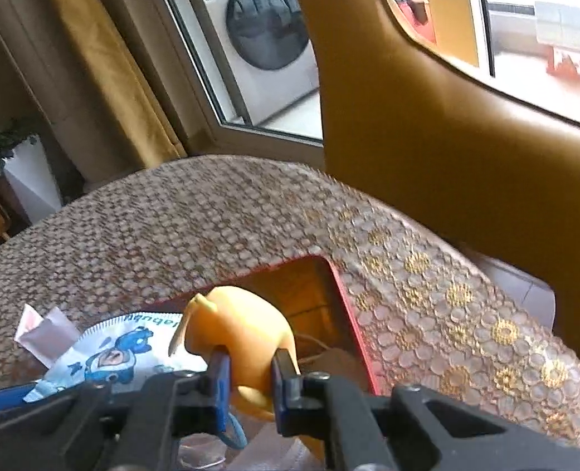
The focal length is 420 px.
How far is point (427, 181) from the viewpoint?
581 millimetres

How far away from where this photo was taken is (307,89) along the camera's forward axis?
1852mm

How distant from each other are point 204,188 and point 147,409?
0.403 meters

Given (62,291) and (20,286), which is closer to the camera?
(62,291)

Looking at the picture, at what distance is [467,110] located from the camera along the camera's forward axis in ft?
1.642

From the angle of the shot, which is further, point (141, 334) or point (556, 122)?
point (556, 122)

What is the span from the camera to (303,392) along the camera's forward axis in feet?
0.343

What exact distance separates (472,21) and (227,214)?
0.574m

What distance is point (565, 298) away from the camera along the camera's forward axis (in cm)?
45.5

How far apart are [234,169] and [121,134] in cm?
116.9

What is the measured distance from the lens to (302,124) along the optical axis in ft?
5.481

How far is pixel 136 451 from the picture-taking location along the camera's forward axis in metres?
0.061

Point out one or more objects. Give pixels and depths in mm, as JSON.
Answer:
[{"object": "orange soft toy", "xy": [239, 325], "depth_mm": 136}]

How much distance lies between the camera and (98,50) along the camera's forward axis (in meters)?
1.259

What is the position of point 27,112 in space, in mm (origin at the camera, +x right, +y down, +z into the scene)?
(-1107, -547, 1462)

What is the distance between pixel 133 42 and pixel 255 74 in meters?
0.528

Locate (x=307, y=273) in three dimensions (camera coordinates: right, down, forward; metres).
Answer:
(0.010, 0.022, 0.245)

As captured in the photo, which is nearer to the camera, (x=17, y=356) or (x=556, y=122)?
(x=17, y=356)
